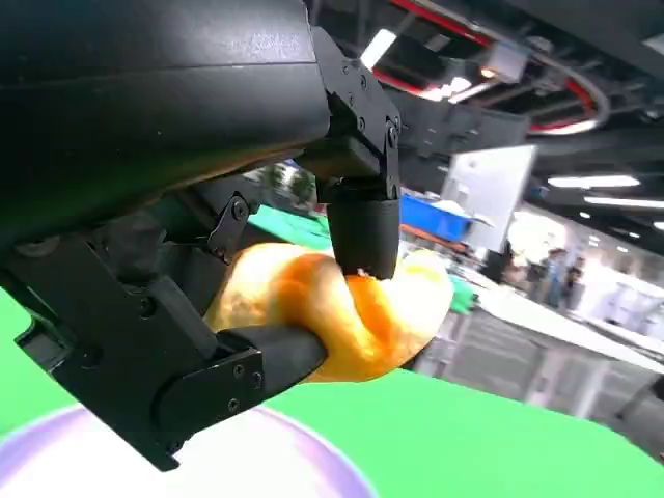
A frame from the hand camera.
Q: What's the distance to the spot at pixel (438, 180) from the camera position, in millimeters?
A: roughly 2361 millimeters
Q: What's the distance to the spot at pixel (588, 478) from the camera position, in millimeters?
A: roughly 401 millimeters
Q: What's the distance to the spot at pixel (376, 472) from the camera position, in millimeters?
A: roughly 294 millimeters
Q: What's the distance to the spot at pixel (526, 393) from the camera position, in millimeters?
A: roughly 1189 millimeters
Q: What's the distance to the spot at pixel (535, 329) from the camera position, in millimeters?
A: roughly 1092 millimeters
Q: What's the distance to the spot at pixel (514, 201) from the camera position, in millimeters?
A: roughly 1261 millimeters
